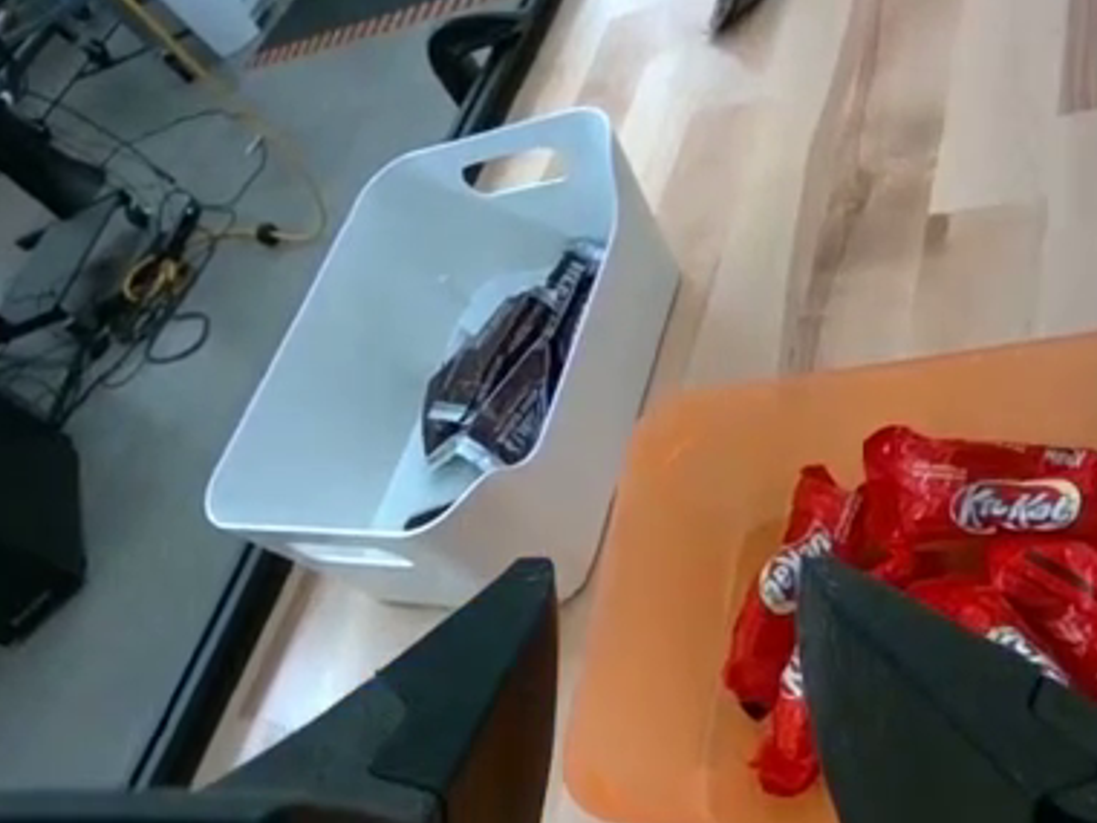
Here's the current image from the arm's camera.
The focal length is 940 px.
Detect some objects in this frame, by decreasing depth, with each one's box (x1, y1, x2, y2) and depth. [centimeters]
dark brown snack bar: [546, 248, 598, 393]; 42.2 cm
white plastic basket: [205, 110, 678, 606]; 40.3 cm
dark brown snack bar: [459, 344, 551, 471]; 39.1 cm
red candy wrapper: [722, 465, 857, 719]; 28.5 cm

